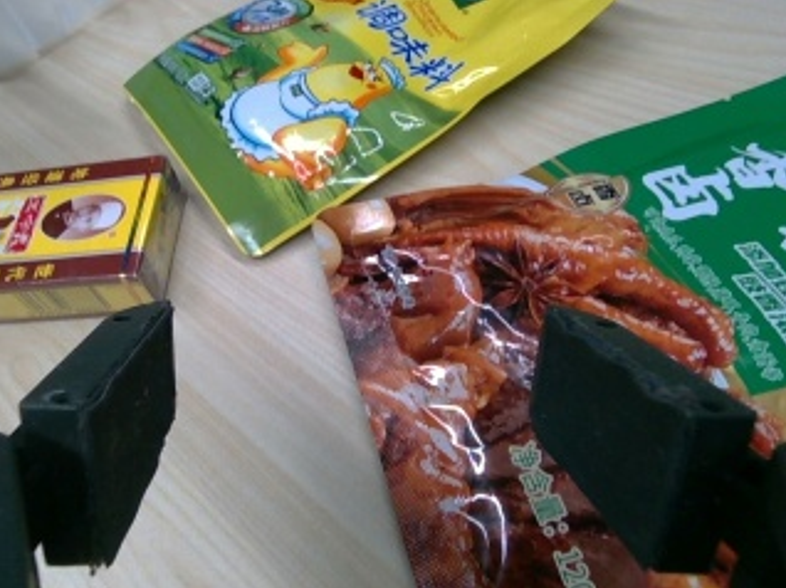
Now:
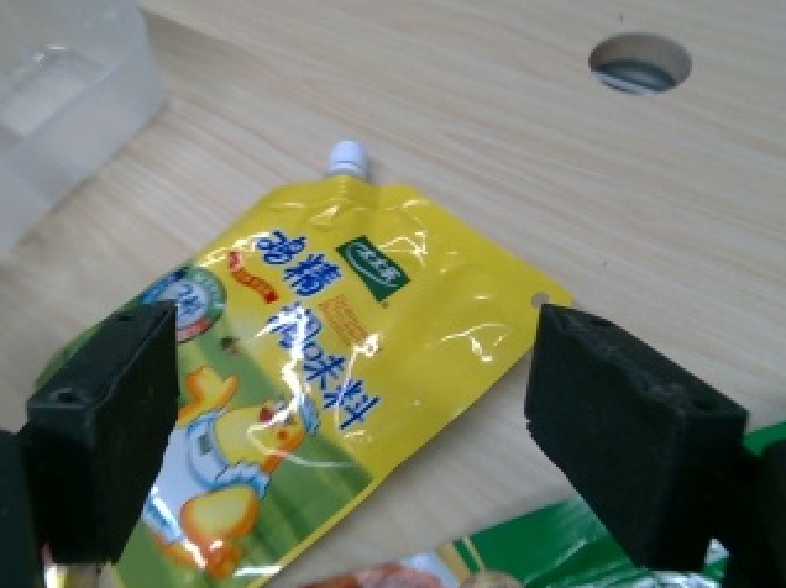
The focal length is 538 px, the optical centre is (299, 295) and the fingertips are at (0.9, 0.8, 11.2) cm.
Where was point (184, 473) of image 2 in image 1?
[277, 111]
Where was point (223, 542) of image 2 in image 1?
[315, 158]
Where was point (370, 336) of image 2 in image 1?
[452, 31]
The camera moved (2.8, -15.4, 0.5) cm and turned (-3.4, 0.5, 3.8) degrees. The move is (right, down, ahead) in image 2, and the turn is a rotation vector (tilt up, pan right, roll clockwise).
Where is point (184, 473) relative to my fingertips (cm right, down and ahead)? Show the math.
Match in image 1: (277, 111)
Lens distortion: small
Without the rotation = (277, 111) rotated by (3.4, -0.5, -3.8) degrees = (258, 77)
Parallax in y = 77 - 473 = -396 px
Pixels from centre = 77 - 295 = -218 px
Depth = (focal length * move down - pixels from centre * move ahead) / parallax = (538 * (-15.4) - (-218) * 0.5) / (-396) = (-8285.2 - (-109)) / (-396) = -8176.2 / (-396) = 20.6 cm
Right of the camera = (x - centre x) * depth / focal length = (184 - 299) * 20.6 / 538 = -4.4 cm
Down from the camera = (y - centre y) * depth / focal length = (473 - 295) * 20.6 / 538 = 6.8 cm
Offset = (right, down, depth) - fingertips = (-4.4, 6.8, 20.6) - (0.9, 0.8, 11.2) = (-5.3, 6.0, 9.4) cm
Would closing now pinch that exact spot? no
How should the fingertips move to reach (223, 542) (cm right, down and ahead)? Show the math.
Match in image 1: (315, 158)
Lens distortion: small
Without the rotation = (315, 158) rotated by (3.4, -0.5, -3.8) degrees = (300, 123)
Parallax in y = 123 - 542 = -419 px
Pixels from centre = 123 - 295 = -172 px
Depth = (focal length * move down - pixels from centre * move ahead) / parallax = (538 * (-15.4) - (-172) * 0.5) / (-419) = (-8285.2 - (-86)) / (-419) = -8199.2 / (-419) = 19.6 cm
Right of the camera = (x - centre x) * depth / focal length = (223 - 299) * 19.6 / 538 = -2.8 cm
Down from the camera = (y - centre y) * depth / focal length = (542 - 295) * 19.6 / 538 = 9.0 cm
Offset = (right, down, depth) - fingertips = (-2.8, 9.0, 19.6) - (0.9, 0.8, 11.2) = (-3.7, 8.2, 8.4) cm
Would closing now pinch that exact spot? no
